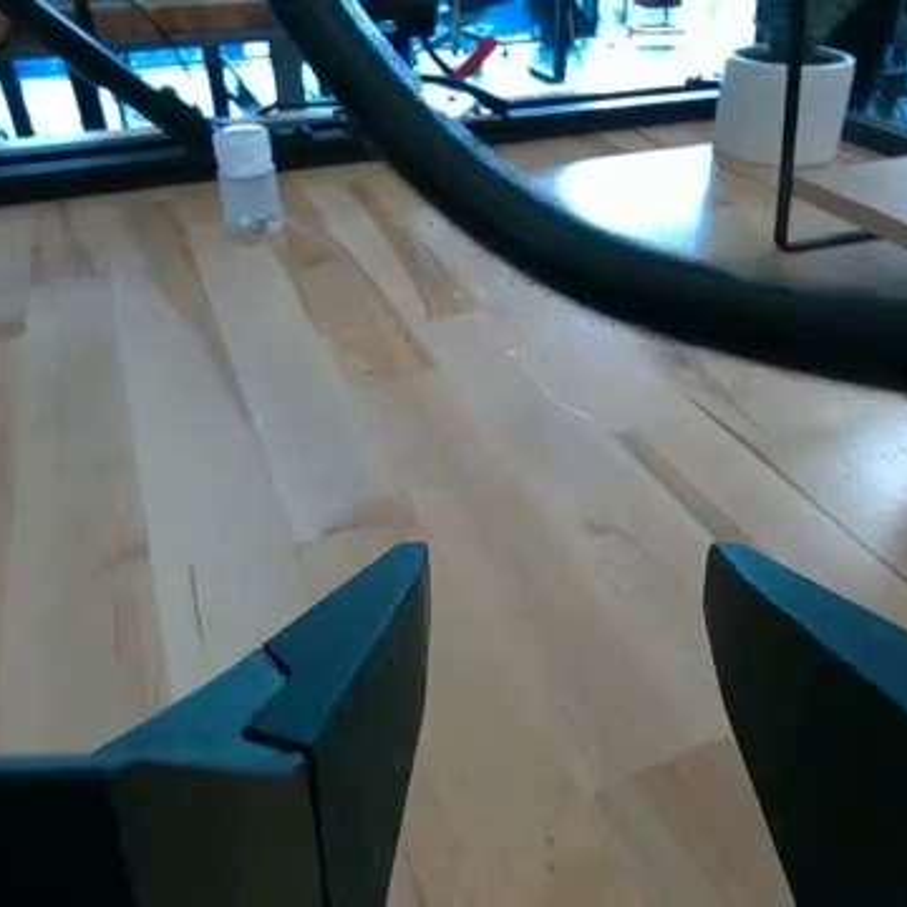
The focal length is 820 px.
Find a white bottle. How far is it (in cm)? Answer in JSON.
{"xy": [248, 180], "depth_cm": 51.1}
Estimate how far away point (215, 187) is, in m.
0.599
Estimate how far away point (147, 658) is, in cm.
24.4
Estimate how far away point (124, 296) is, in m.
0.451
